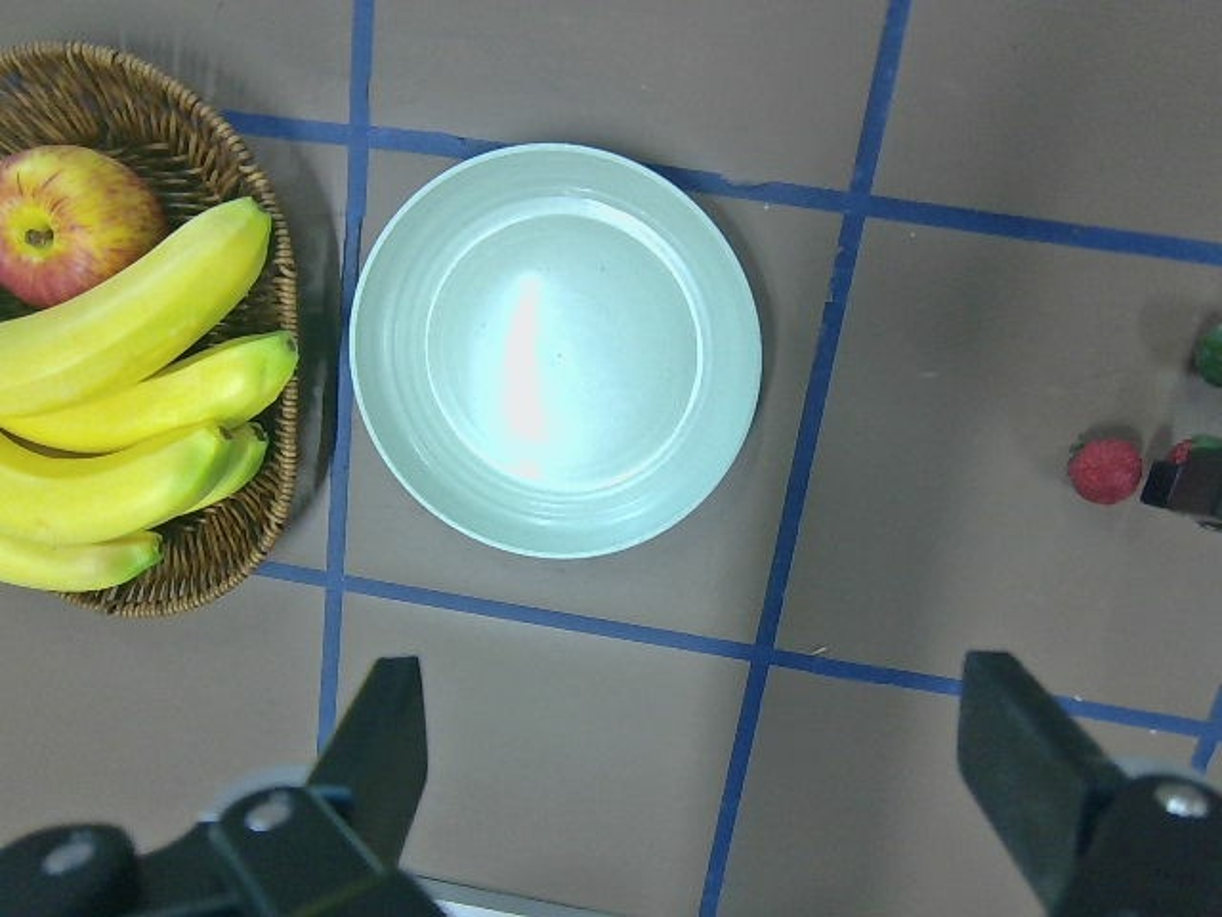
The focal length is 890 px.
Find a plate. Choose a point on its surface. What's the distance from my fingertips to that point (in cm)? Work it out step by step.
Where the fingertips would meet: pixel (690, 672), depth ≈ 15.9 cm
Plate: pixel (554, 342), depth ≈ 43.9 cm
Forward = object depth − fingertip depth = 43.9 − 15.9 = 28.0 cm
Right of the fingertips ≈ -4.6 cm
Down from the fingertips ≈ -9.4 cm
Straight-line distance = √(forward² + right² + down²) = √(28.0² + (-4.6)² + (-9.4)²) = 29.9 cm
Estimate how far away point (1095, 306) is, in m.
0.415
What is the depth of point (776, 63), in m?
0.401
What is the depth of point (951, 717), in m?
0.482
